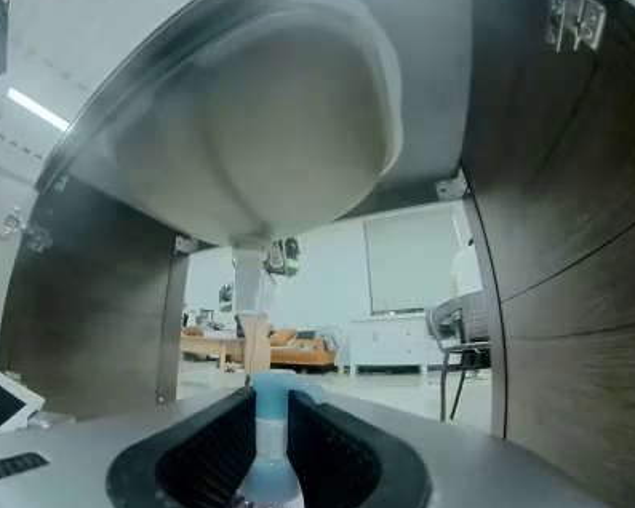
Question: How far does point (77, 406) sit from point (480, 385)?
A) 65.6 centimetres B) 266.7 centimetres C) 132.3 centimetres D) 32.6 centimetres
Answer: B

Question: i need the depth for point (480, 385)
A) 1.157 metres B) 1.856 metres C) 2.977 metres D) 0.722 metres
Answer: B

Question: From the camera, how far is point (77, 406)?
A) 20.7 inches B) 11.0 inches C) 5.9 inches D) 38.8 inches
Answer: B

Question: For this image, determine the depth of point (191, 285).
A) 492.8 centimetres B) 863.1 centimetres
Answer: A

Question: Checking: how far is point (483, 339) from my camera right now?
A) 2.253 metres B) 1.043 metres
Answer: B

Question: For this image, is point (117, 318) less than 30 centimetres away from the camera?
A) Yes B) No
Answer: B

